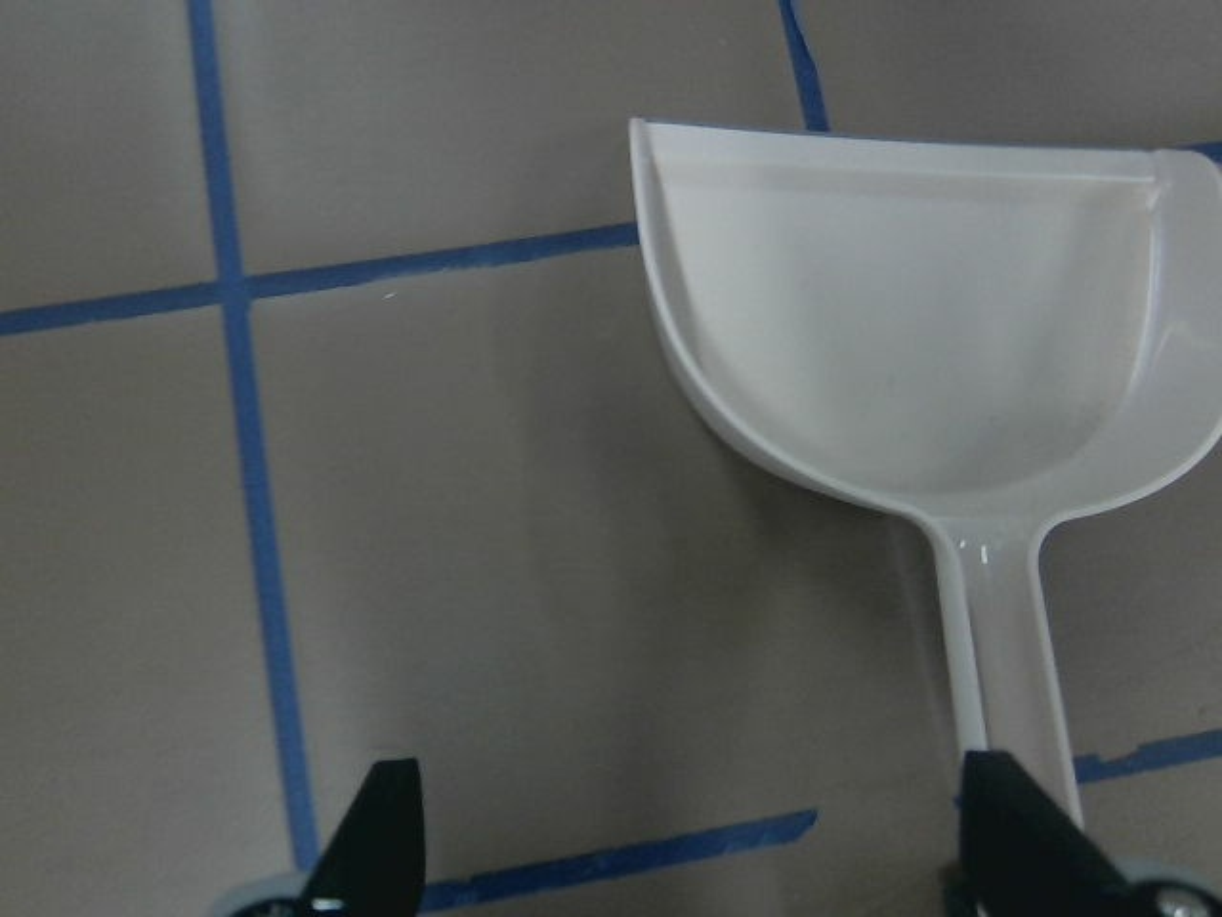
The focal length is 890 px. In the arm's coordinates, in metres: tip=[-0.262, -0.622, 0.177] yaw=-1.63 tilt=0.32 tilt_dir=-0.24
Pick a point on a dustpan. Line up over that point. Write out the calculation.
Dustpan: pixel (957, 339)
Where the gripper would land: (627, 709)
Error right in the image ≈ 0.137 m
Error up in the image ≈ 0.143 m
Image right, in the arm's axes = (cos(yaw), sin(yaw)) = (cos(-1.63), sin(-1.63)) = (-0.059, -0.998)
Image up, in the arm's axes = (-sin(yaw), cos(yaw)) = (0.998, -0.059)
Move = error right × image right + error up × image up = 0.137 × (-0.059, -0.998) + 0.143 × (0.998, -0.059) = (0.135, -0.145) m
New position = tip + move = (-0.262, -0.622) + (0.135, -0.145) = (-0.127, -0.767) m
Distance to move = √(0.135² + (-0.145)²) = 0.198 m
Lined up before the move (within 0.02 m)? 0.198 ≥ 0.02, so no
